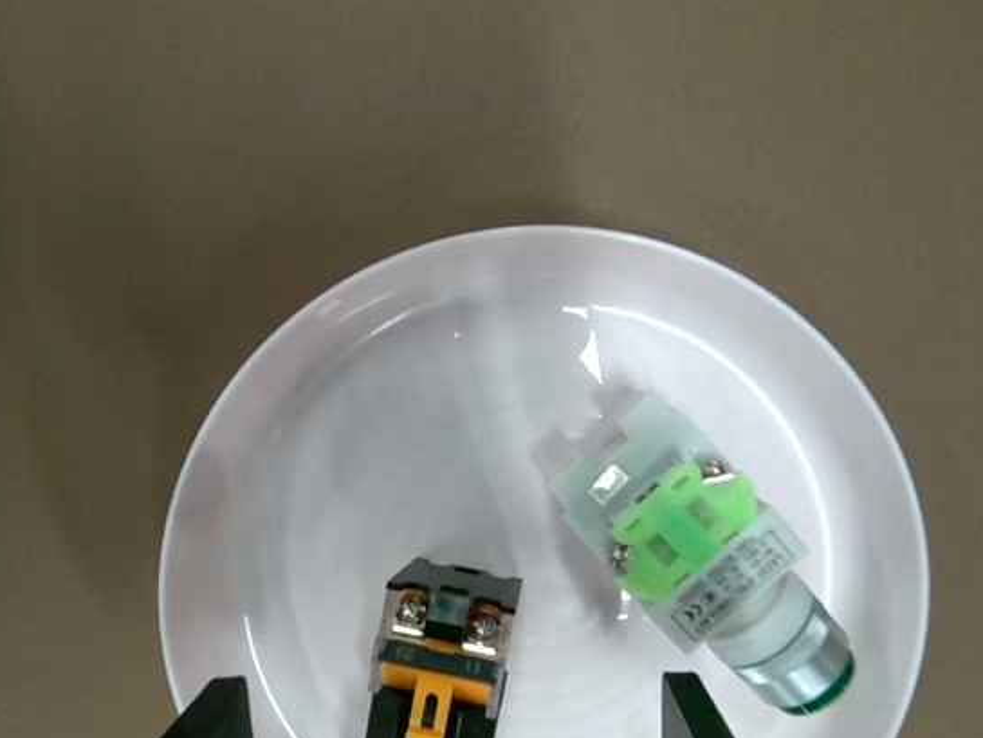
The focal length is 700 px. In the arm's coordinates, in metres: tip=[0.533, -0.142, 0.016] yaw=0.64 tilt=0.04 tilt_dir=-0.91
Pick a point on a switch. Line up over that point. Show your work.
Switch: at (440, 673)
Spot straight below the gripper: (456, 686)
Error right in the picture ≈ -0.003 m
Error up in the picture ≈ 0.010 m
Picture right, in the arm's axes = (cos(yaw), sin(yaw)) = (cos(0.64), sin(0.64)) = (0.802, 0.597)
Picture up, in the arm's axes = (-sin(yaw), cos(yaw)) = (-0.597, 0.802)
Move = error right * picture right + error up * picture up = -0.003 * (0.802, 0.597) + 0.010 * (-0.597, 0.802) = (-0.008, 0.006) m
Target = tip + move = (0.533, -0.142) + (-0.008, 0.006) = (0.525, -0.136) m
Distance to move = sqrt((-0.008)^2 + 0.006^2) = 0.010 m
Lined up already (within 0.02 m)? 0.010 < 0.02, so yes
